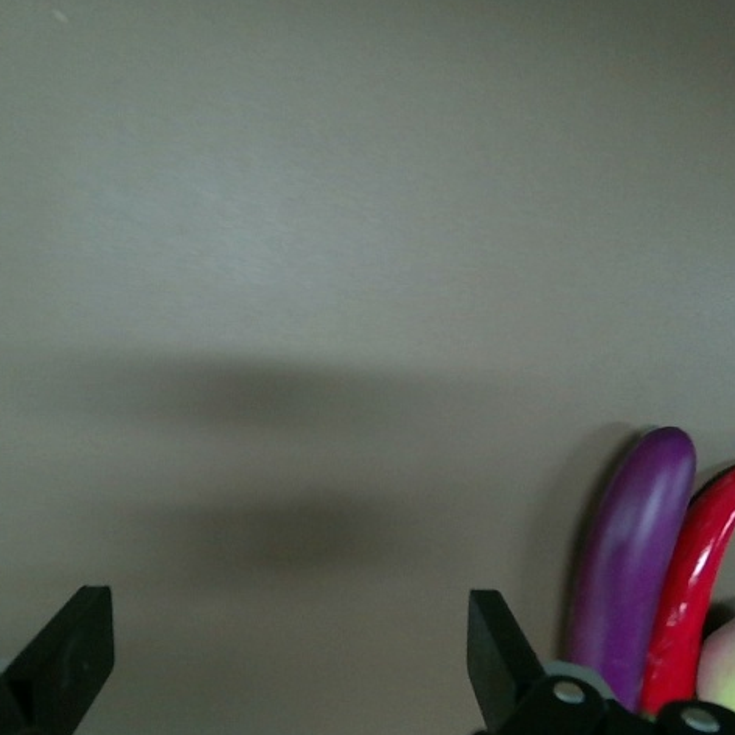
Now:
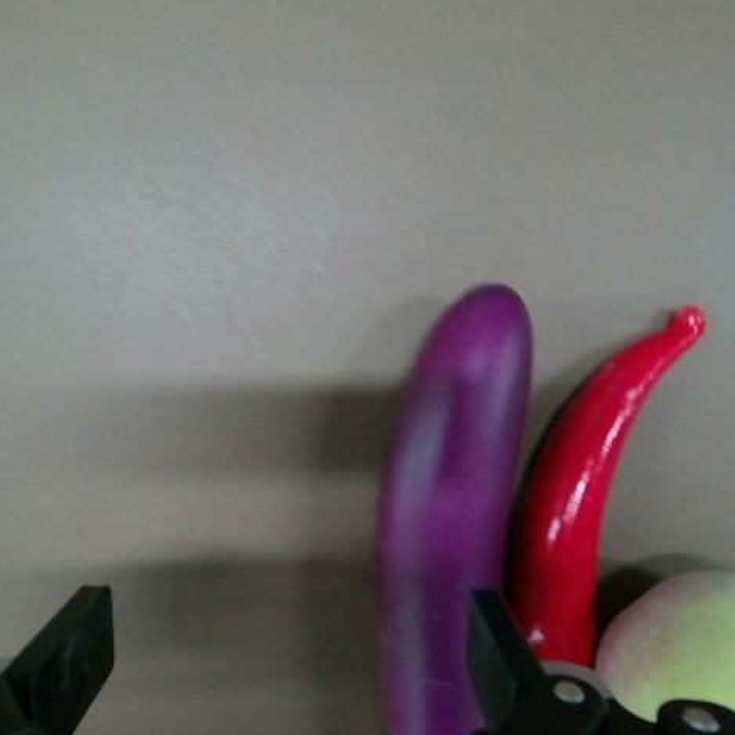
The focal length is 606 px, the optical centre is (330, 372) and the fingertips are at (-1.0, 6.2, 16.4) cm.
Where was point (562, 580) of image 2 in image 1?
[689, 611]
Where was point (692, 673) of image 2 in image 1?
out of view
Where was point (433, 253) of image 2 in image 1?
[628, 396]
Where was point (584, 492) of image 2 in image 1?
[707, 558]
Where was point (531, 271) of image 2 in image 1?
[685, 414]
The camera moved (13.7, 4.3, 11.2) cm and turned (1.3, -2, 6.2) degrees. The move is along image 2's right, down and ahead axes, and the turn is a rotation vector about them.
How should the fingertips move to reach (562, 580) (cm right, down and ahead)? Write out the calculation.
In image 1: (689, 611)
Lens distortion: small
With the camera's turn undone = (689, 611) rotated by (-1.3, 2, -6.2) degrees = (747, 590)
Shift in x = 747 - 562 = 185 px
Pixels from centre = 747 - 330 = 417 px
Depth = (focal length · move right - pixels from centre · move ahead) / shift = (606 · 13.7 - 417 · 11.2) / 185 = (8302.2 - 4670.4) / 185 = 3631.8 / 185 = 19.6 cm
Right of the camera = (x - centre x) · depth / focal length = (562 - 330) · 19.6 / 606 = 7.5 cm
Down from the camera = (y - centre y) · depth / focal length = (580 - 372) · 19.6 / 606 = 6.7 cm
Offset = (right, down, depth) - fingertips = (7.5, 6.7, 19.6) - (-1.0, 6.2, 16.4) = (8.5, 0.5, 3.2) cm
Between the fingers? no
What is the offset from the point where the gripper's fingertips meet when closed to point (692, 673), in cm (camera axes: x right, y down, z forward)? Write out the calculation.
In image 1: out of view, so can't triangulate
Estimated depth ≈ 16.8 cm
Right of the camera ≈ 10.2 cm
Down from the camera ≈ 8.5 cm
Offset = (right, down, depth) - fingertips = (10.2, 8.5, 16.8) - (-1.0, 6.2, 16.4) = (11.2, 2.3, 0.4) cm
Between the fingers? no
